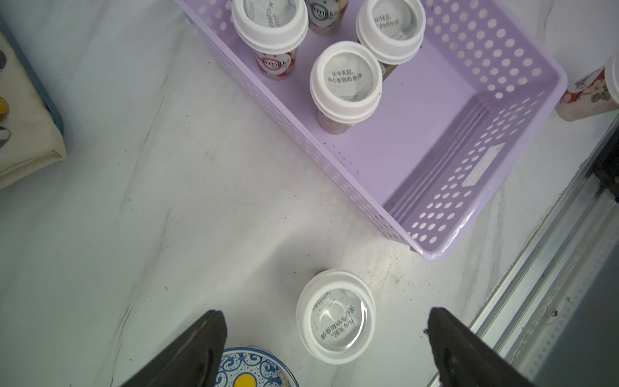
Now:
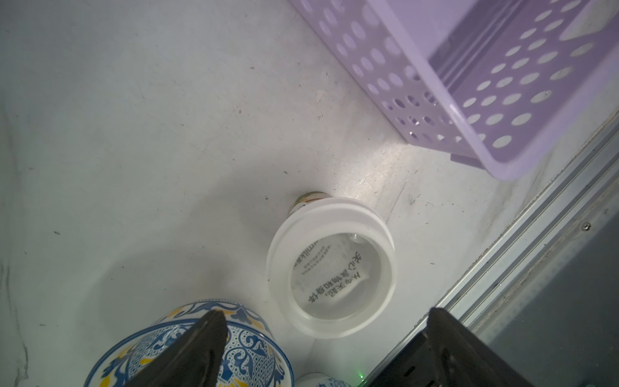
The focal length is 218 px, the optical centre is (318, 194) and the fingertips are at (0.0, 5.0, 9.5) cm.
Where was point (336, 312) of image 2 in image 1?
[339, 347]
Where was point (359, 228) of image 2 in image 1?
[352, 287]
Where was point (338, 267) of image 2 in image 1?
[339, 314]
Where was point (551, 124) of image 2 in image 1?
[453, 231]
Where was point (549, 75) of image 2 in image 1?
[455, 205]
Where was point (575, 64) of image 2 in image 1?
[464, 200]
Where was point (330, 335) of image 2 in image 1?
[337, 360]
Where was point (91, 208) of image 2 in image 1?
[189, 273]
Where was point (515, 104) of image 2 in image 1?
[440, 218]
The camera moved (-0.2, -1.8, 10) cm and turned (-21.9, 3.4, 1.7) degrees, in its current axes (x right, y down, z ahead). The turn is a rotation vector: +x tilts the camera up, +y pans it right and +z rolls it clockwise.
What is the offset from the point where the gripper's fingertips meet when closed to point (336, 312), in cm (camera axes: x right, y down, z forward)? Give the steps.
In image 1: (339, 347)
Lens distortion: small, but non-square pixels can throw off triangulation
Depth ≈ 12.5 cm
Right of the camera ≈ 1.0 cm
Down from the camera ≈ 6.4 cm
Offset = (right, down, depth) - fingertips = (1.0, 6.4, 12.5) - (0.0, 5.0, 9.5) = (1.0, 1.4, 3.0) cm
Is that point where the fingertips would close? no
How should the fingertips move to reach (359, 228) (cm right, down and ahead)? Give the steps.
In image 1: (352, 287)
Lens distortion: small, but non-square pixels can throw off triangulation
Depth ≈ 10.4 cm
Right of the camera = (x - centre x) × depth / focal length = (359 - 318) × 10.4 / 218 = 2.0 cm
Down from the camera = (y - centre y) × depth / focal length = (228 - 194) × 10.4 / 218 = 1.6 cm
Offset = (right, down, depth) - fingertips = (2.0, 1.6, 10.4) - (0.0, 5.0, 9.5) = (2.0, -3.4, 0.9) cm
Is that point where the fingertips would close? no
